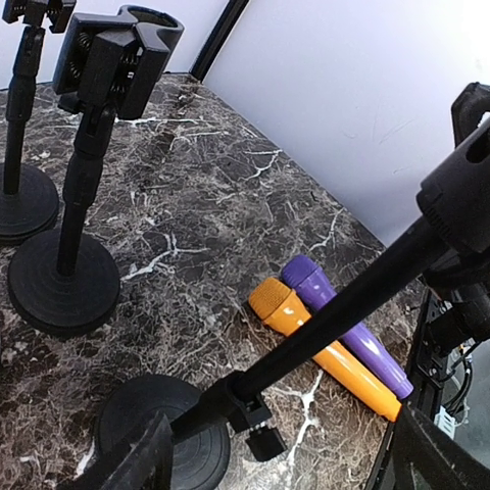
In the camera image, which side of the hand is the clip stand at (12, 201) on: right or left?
left
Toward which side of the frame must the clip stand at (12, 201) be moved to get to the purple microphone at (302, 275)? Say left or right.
right
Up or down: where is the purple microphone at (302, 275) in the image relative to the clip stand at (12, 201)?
down
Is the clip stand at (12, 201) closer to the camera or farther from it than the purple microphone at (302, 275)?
closer
